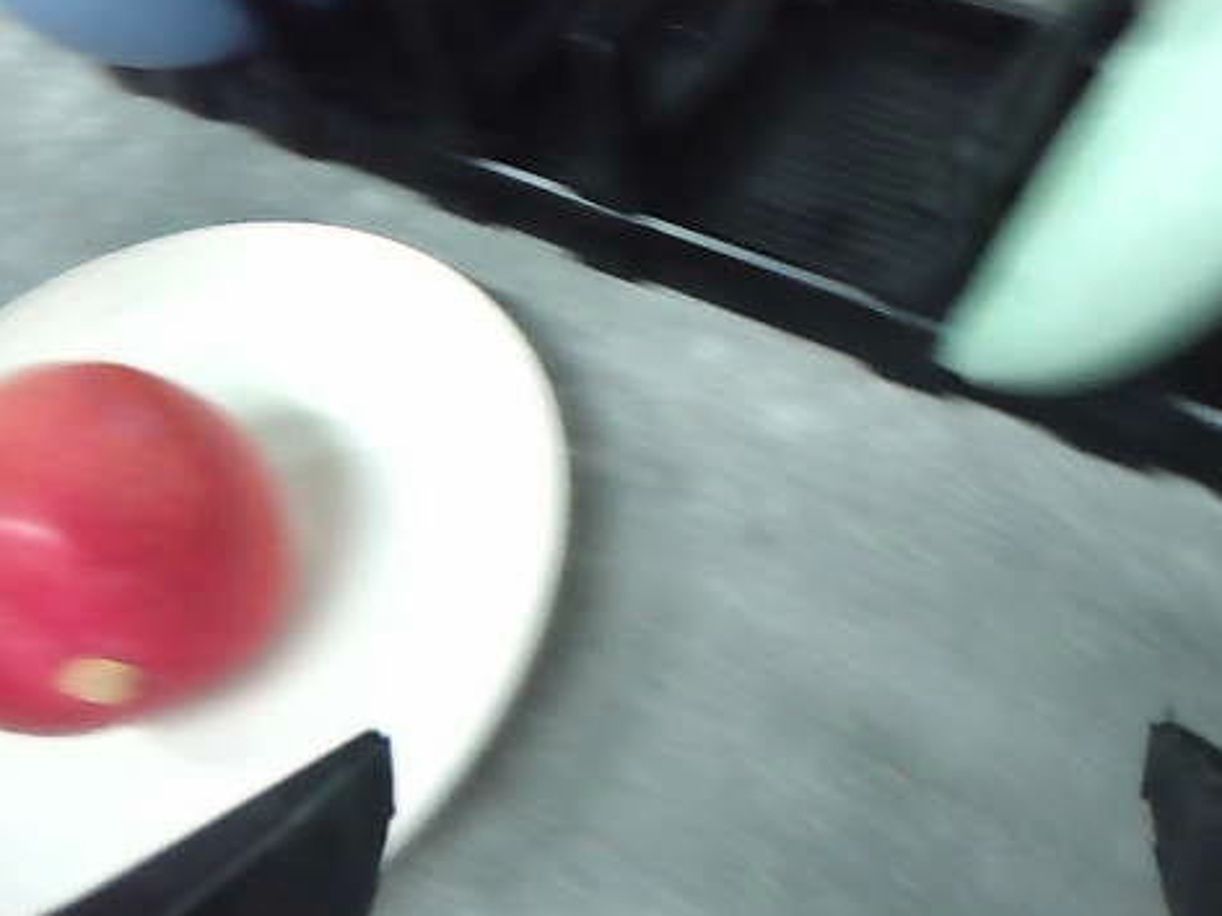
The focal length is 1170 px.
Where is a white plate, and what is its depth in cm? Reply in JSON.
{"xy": [395, 398], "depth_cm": 31.5}
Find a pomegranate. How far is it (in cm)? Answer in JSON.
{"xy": [102, 546], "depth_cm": 22.3}
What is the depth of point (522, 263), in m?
0.332
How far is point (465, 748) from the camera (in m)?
0.236
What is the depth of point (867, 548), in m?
0.268
